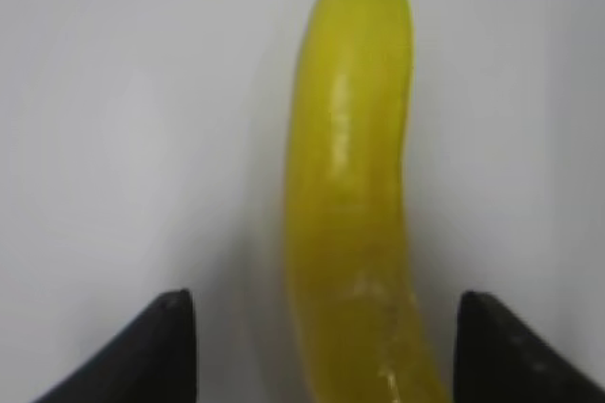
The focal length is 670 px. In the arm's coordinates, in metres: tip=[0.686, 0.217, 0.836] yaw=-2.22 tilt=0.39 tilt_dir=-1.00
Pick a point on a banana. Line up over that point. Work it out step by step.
Banana: at (350, 196)
Spot straight below the gripper: (287, 288)
Gap right in the picture ≈ 0.009 m
Gap up in the picture ≈ 0.028 m
Picture right, in the arm's axes = (cos(yaw), sin(yaw)) = (cos(-2.22), sin(-2.22)) = (-0.605, -0.797)
Picture up, in the arm's axes = (-sin(yaw), cos(yaw)) = (0.797, -0.605)
Move = gap right * picture right + gap up * picture up = 0.009 * (-0.605, -0.797) + 0.028 * (0.797, -0.605) = (0.017, -0.024) m
New position = tip + move = (0.686, 0.217) + (0.017, -0.024) = (0.703, 0.193) m
Length of the move = sqrt(0.017^2 + (-0.024)^2) = 0.029 m
Lined up before the move (within 0.02 m)? 0.029 >= 0.02, so no
